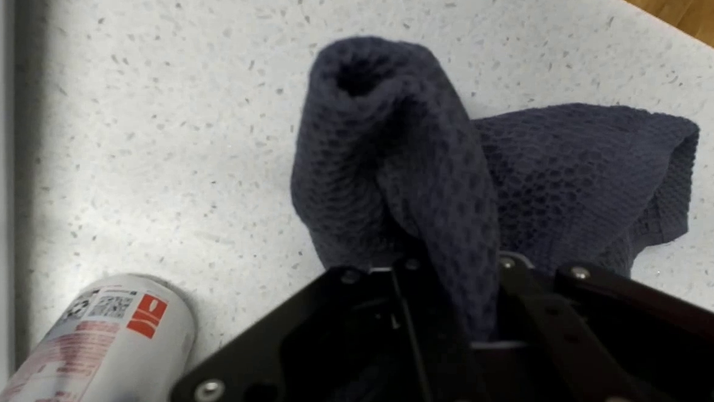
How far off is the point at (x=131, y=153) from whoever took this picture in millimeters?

185 millimetres.

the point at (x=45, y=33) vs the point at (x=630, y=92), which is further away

Farther: the point at (x=630, y=92)

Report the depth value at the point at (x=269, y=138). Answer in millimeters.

Looks like 188 millimetres.

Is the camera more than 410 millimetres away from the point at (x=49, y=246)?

No.

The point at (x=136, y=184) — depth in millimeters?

It's roughly 191 millimetres from the lens.

